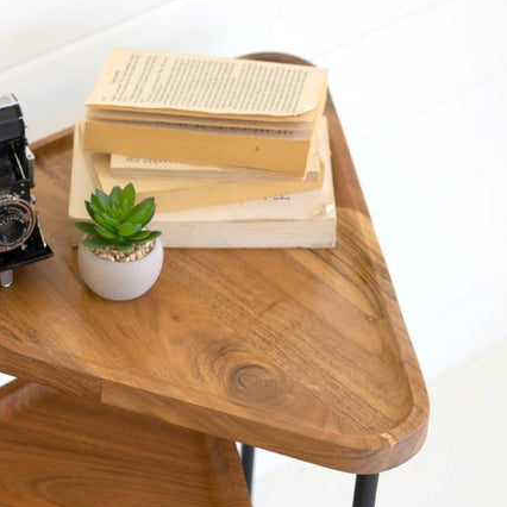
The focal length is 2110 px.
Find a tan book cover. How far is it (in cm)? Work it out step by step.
Position in the image: (229, 217)
Opposite edges: (69, 198), (336, 223)
Apparent size = sqrt((336 - 69)**2 + (223 - 198)**2) = 268 px
Actual size ~ 20.6 cm
Depth = focal length * actual size / apparent size = 2110 * 20.6 / 268 = 162.2 cm
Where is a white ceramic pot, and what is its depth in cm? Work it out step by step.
Position in the image: (119, 274)
Opposite edges: (81, 275), (158, 273)
Apparent size = sqrt((158 - 81)**2 + (275 - 273)**2) = 77 px
Actual size ~ 5.8 cm
Depth = focal length * actual size / apparent size = 2110 * 5.8 / 77 = 158.9 cm
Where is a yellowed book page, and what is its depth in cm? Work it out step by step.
Position in the image: (206, 86)
Opposite edges: (99, 79), (323, 91)
Apparent size = sqrt((323 - 99)**2 + (91 - 79)**2) = 224 px
Actual size ~ 17.3 cm
Depth = focal length * actual size / apparent size = 2110 * 17.3 / 224 = 163.0 cm
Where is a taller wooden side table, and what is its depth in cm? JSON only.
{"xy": [162, 364], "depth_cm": 152.9}
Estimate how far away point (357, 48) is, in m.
2.037
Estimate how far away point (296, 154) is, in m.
1.592
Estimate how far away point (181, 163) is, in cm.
160.9
